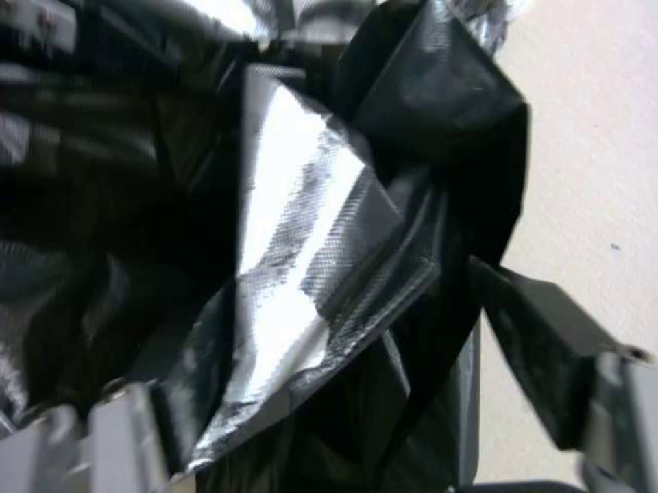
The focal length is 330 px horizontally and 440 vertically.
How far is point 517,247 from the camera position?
259 millimetres

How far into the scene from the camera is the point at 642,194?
0.231 metres

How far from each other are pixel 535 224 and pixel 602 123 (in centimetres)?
7.0

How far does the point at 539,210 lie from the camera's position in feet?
0.835

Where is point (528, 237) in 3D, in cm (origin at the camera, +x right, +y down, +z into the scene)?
(15.4, -0.5, 25.6)

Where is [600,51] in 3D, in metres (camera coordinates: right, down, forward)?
(0.200, -0.108, 0.244)

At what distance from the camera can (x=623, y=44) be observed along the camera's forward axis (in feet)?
0.783

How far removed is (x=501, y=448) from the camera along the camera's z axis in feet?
0.842

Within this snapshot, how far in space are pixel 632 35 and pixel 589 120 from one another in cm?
5.0

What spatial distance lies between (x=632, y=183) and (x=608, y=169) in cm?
1.6

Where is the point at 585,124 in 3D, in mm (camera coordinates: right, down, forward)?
(190, -68, 245)

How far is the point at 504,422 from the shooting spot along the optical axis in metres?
0.257

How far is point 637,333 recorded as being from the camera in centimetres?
22.9

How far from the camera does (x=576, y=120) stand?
0.248 metres

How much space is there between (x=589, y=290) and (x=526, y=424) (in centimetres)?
8.7

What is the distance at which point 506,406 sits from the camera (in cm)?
25.7

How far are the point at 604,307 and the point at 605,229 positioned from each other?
4.2 cm
